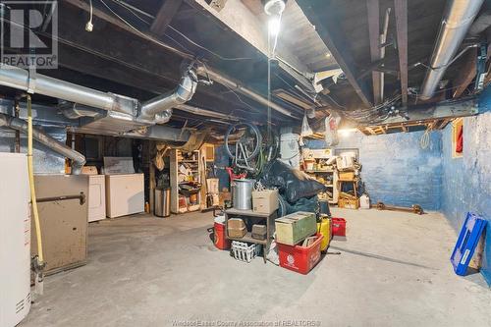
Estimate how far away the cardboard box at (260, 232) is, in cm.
310.5
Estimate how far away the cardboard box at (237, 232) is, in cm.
324.3
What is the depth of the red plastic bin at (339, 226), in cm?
400.8
